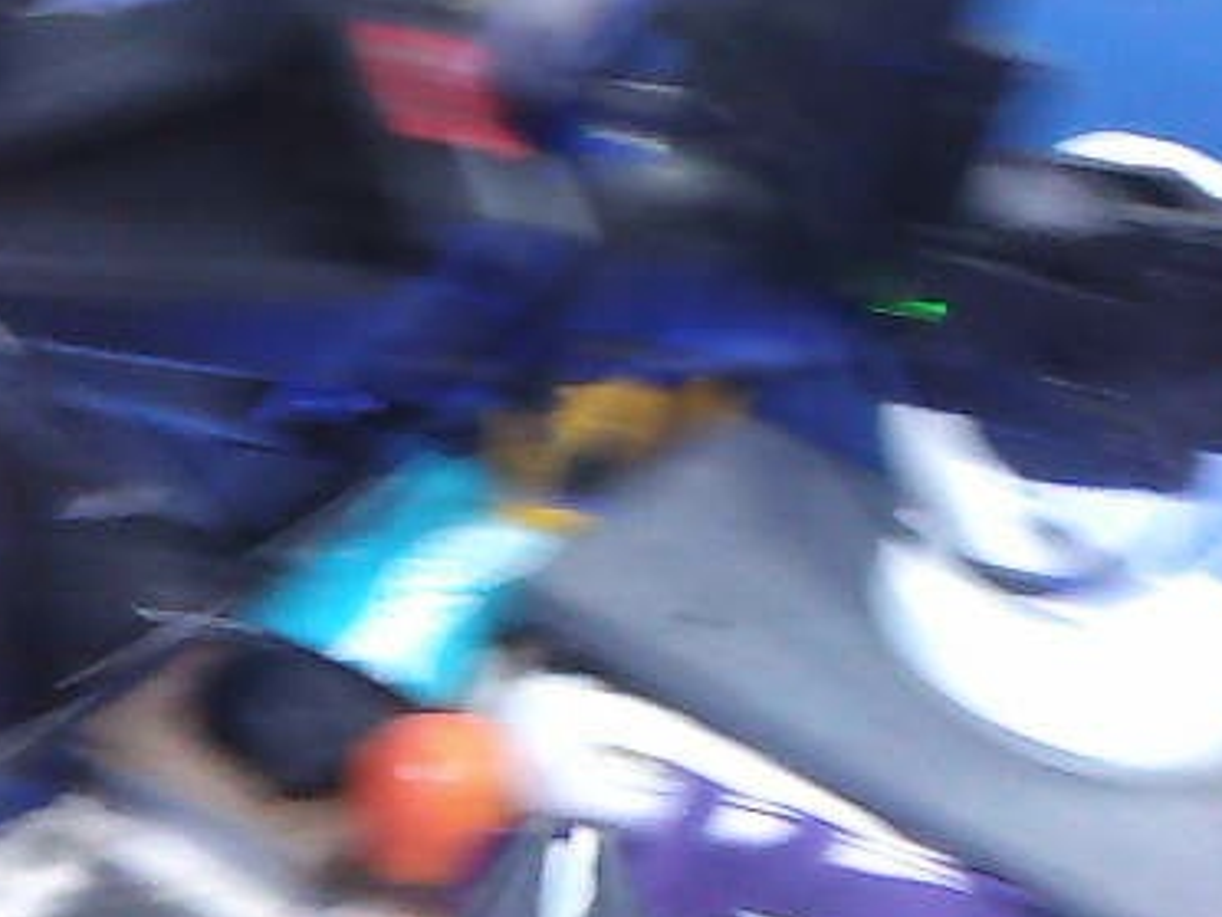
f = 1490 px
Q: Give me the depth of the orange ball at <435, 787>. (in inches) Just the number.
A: 27
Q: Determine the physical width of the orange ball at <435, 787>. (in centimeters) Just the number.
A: 8
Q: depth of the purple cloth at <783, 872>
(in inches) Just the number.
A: 27
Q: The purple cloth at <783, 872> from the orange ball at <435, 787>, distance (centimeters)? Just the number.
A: 17
